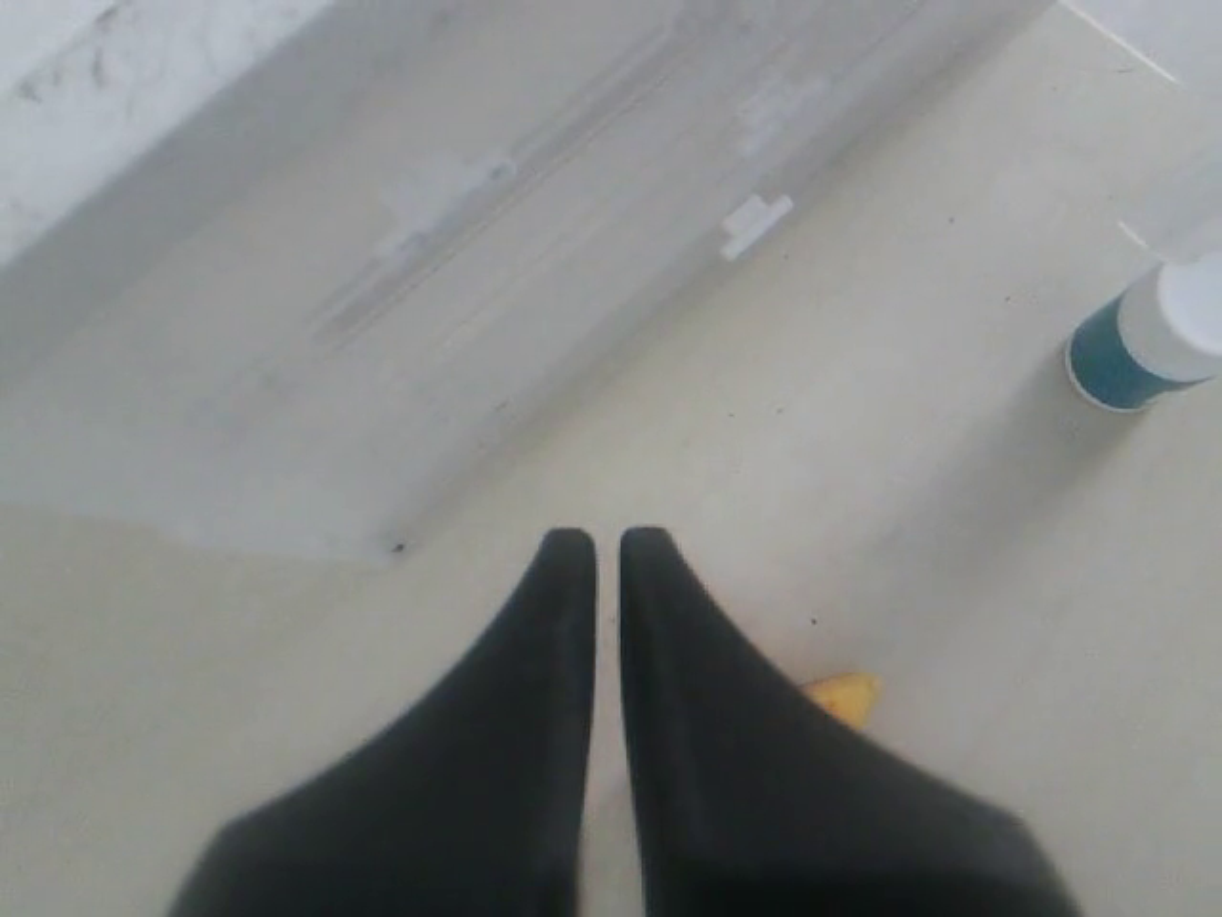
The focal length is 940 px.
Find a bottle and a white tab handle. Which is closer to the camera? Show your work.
Bottle: at (1156, 342), depth ≈ 27.6 cm
White tab handle: at (758, 224), depth ≈ 36.0 cm
Comparison: 27.6 < 36.0
Answer: bottle
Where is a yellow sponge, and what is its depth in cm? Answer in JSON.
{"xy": [844, 698], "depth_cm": 30.5}
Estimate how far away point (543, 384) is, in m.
0.356
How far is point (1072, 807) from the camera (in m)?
0.300
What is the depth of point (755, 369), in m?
0.347
